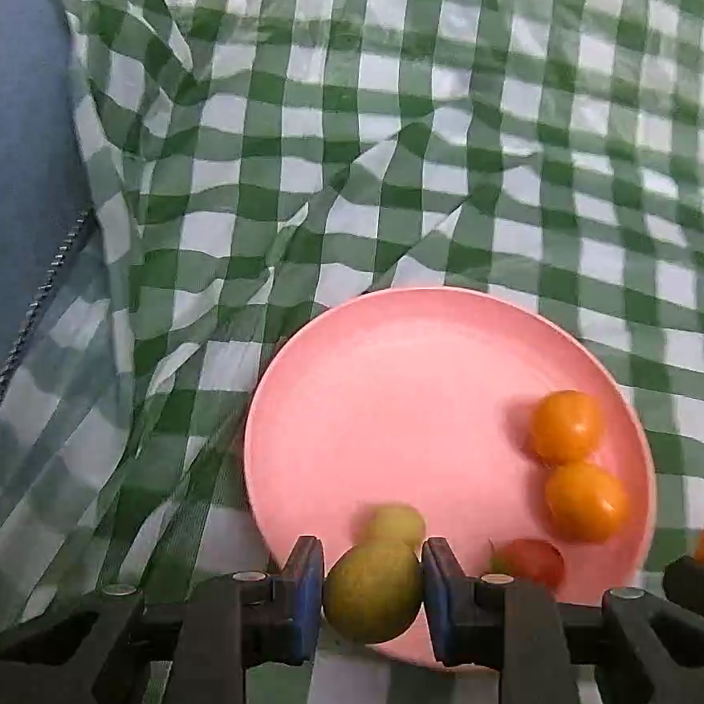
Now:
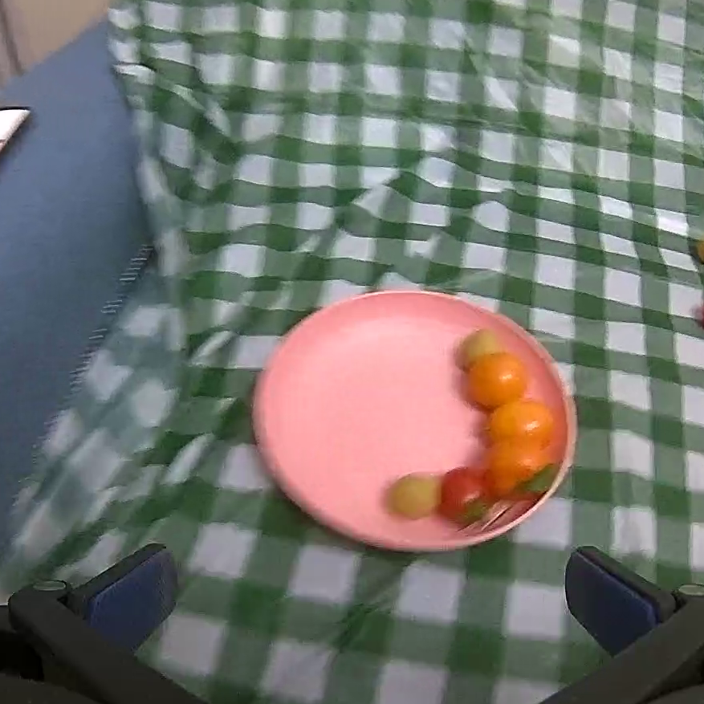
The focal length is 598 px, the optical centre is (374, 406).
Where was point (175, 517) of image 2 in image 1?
hidden
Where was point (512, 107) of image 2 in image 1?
[541, 55]
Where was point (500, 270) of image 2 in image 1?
[537, 258]
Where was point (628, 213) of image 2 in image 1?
[673, 191]
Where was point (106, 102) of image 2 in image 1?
[37, 25]
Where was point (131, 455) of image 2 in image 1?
[73, 527]
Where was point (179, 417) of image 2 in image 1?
[134, 467]
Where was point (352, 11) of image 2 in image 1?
out of view
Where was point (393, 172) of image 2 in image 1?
[399, 122]
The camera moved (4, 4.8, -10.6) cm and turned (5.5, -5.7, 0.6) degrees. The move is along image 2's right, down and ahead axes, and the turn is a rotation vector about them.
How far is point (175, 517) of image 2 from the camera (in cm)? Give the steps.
Same point in image 1: hidden, so can't triangulate
Depth ≈ 33.2 cm
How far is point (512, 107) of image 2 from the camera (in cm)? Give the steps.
Same point in image 1: (541, 55)
Lens distortion: too large to triangulate
Depth ≈ 54.4 cm
